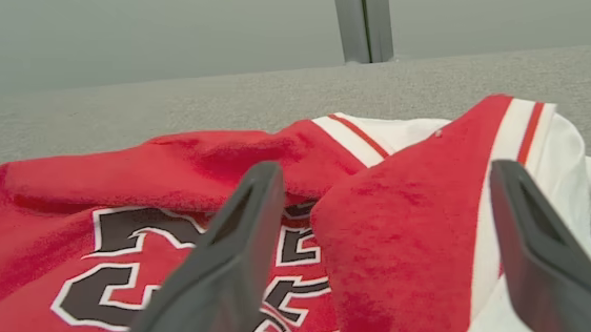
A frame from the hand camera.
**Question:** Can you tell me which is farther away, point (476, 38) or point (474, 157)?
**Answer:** point (476, 38)

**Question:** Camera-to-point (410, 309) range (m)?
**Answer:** 0.167

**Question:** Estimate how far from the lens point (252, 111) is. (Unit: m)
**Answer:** 0.384

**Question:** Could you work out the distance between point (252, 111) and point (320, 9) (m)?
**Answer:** 0.374

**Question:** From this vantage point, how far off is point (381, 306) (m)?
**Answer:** 0.173

